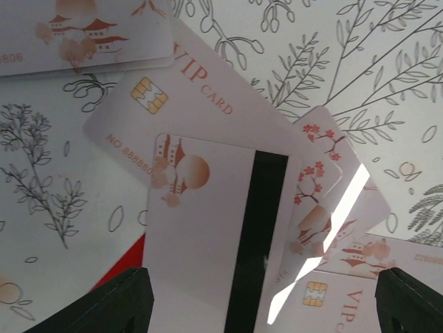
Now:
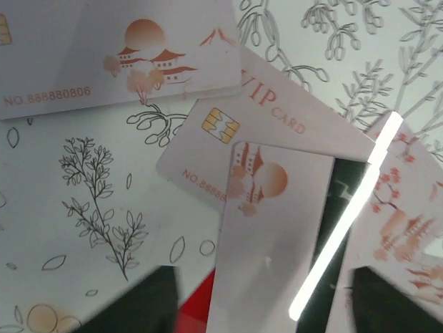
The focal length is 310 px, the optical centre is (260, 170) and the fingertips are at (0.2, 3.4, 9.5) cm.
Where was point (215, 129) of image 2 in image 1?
[143, 99]
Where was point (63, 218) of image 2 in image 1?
[2, 184]
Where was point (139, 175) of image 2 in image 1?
[77, 143]
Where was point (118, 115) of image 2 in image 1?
[55, 83]
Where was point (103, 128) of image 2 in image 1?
[40, 95]
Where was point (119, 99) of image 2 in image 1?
[52, 67]
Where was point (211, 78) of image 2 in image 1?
[142, 49]
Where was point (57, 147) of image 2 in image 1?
out of view
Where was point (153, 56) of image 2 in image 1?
[84, 25]
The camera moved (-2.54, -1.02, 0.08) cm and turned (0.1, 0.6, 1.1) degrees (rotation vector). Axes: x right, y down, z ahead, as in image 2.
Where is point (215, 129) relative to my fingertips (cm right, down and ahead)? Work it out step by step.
In image 1: (143, 99)
Lens distortion: small
Corrected for the turn = (143, 99) rotated by (-0.1, -0.6, -1.1) degrees = (138, 102)
Shift in x = 138 - 215 = -77 px
Pixels from centre = 138 - 260 = -122 px
Depth = (focal length * move right - pixels from centre * move ahead) / shift = (310 * (-2.54) - (-122) * 0.08) / (-77) = (-787.4 - (-9.76)) / (-77) = -777.64 / (-77) = 10.1 cm
Right of the camera = (x - centre x) * depth / focal length = (215 - 260) * 10.1 / 310 = -1.5 cm
Down from the camera = (y - centre y) * depth / focal length = (129 - 170) * 10.1 / 310 = -1.3 cm
From the fingertips = (right, down, depth) - fingertips = (-1.5, -1.3, 10.1) - (0.2, 3.4, 9.5) = (-1.7, -4.7, 0.6) cm
Between the fingers? no
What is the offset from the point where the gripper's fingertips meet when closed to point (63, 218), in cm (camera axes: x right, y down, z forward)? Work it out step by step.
In image 1: (2, 184)
Lens distortion: small
Corrected for the turn = (2, 184) rotated by (-0.1, -0.6, -1.1) degrees = (-3, 190)
Shift in x = -3 - 63 = -66 px
Pixels from centre = -3 - 260 = -263 px
Depth = (focal length * move right - pixels from centre * move ahead) / shift = (310 * (-2.54) - (-263) * 0.08) / (-66) = (-787.4 - (-21.04)) / (-66) = -766.36 / (-66) = 11.6 cm
Right of the camera = (x - centre x) * depth / focal length = (63 - 260) * 11.6 / 310 = -7.4 cm
Down from the camera = (y - centre y) * depth / focal length = (218 - 170) * 11.6 / 310 = 1.8 cm
From the fingertips = (right, down, depth) - fingertips = (-7.4, 1.8, 11.6) - (0.2, 3.4, 9.5) = (-7.6, -1.6, 2.1) cm
Between the fingers? no
